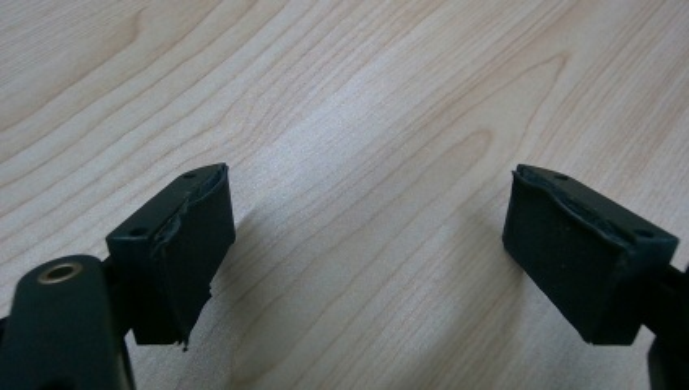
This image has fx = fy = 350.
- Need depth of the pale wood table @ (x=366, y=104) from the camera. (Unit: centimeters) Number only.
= 12.2
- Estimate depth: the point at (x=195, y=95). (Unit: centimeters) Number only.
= 12.3
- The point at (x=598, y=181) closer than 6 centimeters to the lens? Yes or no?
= no
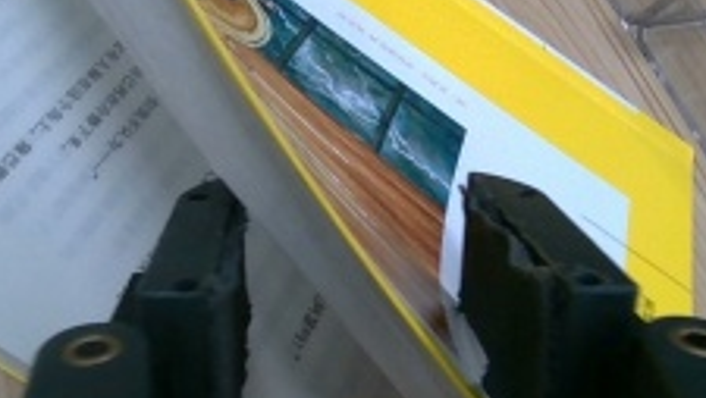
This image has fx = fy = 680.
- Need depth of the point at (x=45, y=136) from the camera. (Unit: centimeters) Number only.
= 13.8
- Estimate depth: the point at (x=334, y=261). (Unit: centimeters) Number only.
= 9.7
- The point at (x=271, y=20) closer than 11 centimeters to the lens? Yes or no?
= no
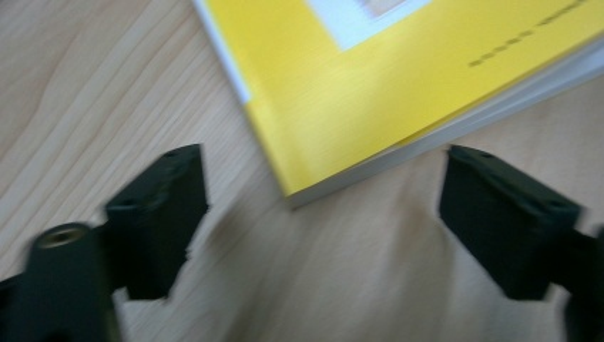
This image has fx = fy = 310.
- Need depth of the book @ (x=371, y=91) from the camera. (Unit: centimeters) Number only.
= 10.1
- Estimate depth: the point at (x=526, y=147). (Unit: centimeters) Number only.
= 11.7
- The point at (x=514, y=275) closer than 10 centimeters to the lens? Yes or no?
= yes
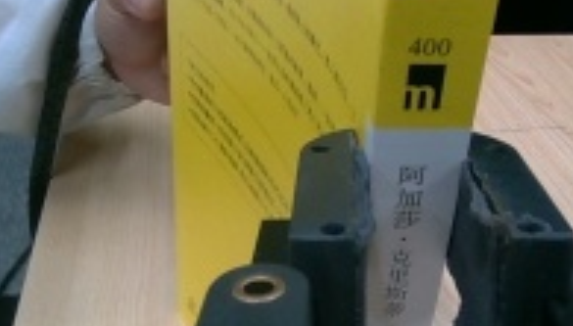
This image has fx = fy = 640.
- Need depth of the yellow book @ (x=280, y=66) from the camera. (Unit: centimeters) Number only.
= 14.4
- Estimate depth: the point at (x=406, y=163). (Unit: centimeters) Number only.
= 9.0
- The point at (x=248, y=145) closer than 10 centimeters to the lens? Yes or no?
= no
